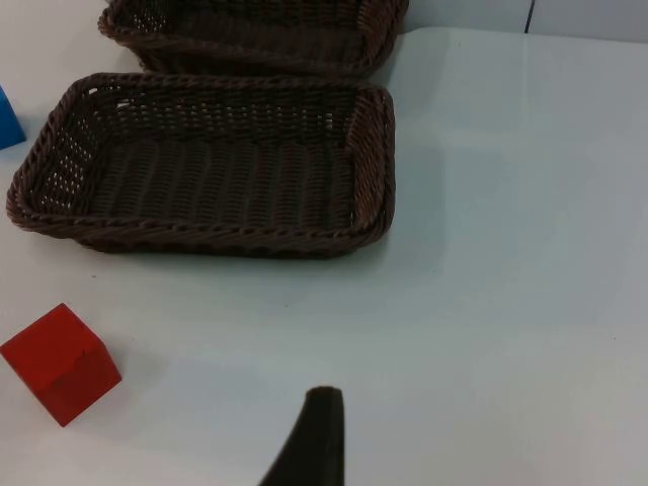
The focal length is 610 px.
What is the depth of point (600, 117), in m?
0.612
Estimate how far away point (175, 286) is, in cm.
49.1
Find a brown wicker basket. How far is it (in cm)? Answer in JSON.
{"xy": [200, 164], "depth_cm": 56.3}
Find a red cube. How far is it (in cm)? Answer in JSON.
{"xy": [59, 358], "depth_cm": 39.7}
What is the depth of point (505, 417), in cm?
41.3
